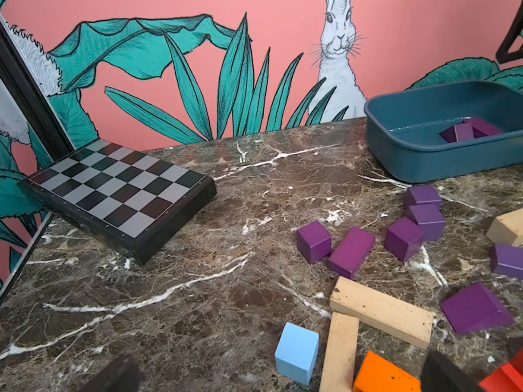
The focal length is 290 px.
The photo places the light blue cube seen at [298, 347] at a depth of 23.4 centimetres.
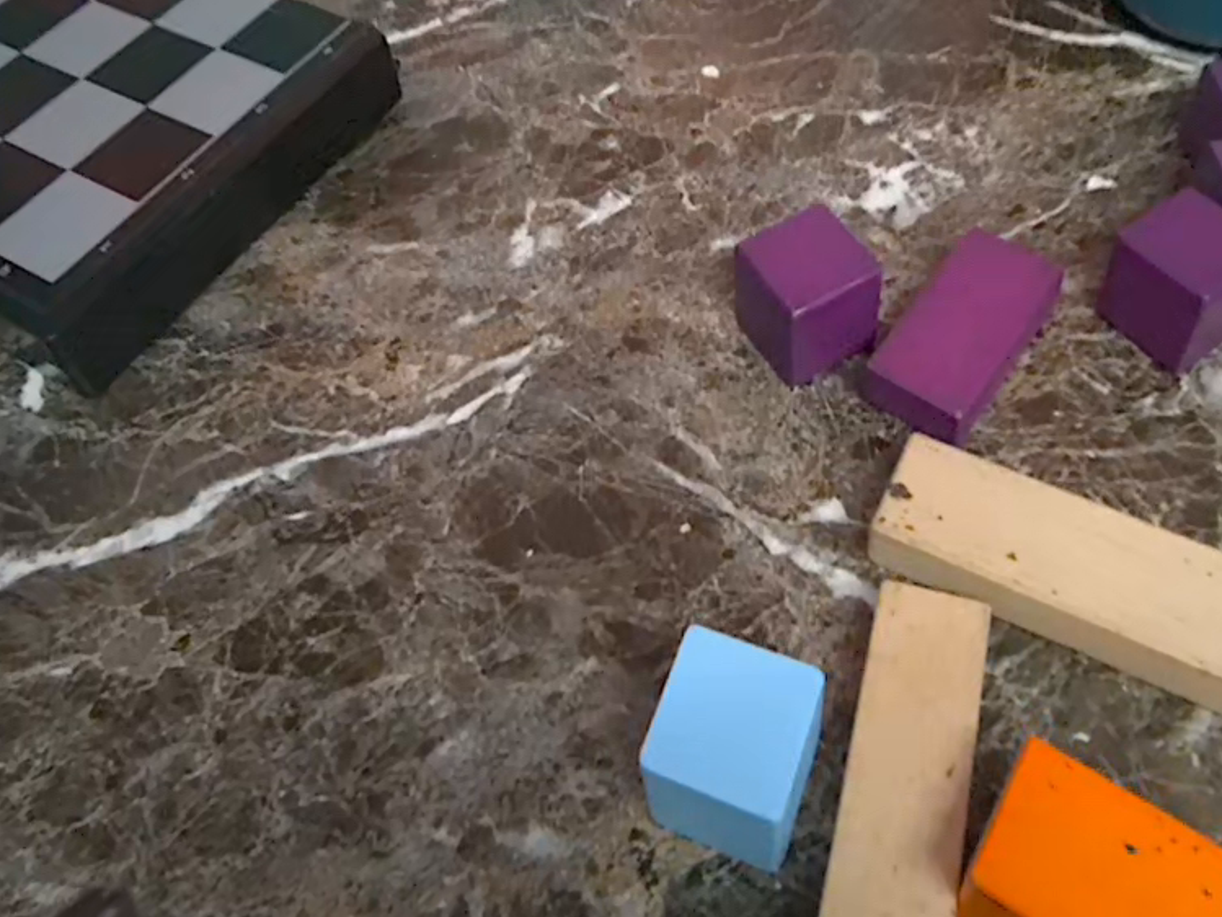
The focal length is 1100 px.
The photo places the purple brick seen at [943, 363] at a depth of 28.3 centimetres.
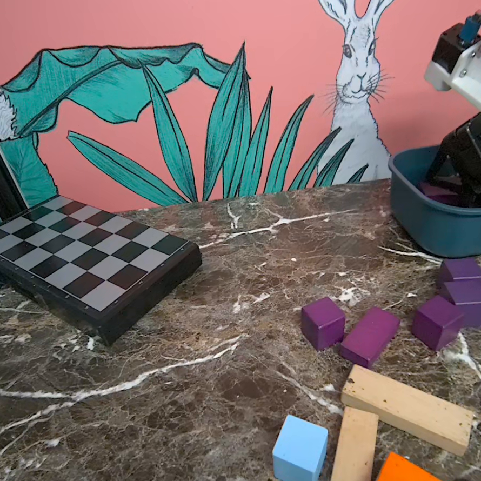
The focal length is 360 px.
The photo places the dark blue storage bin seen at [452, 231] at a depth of 38.2 centimetres.
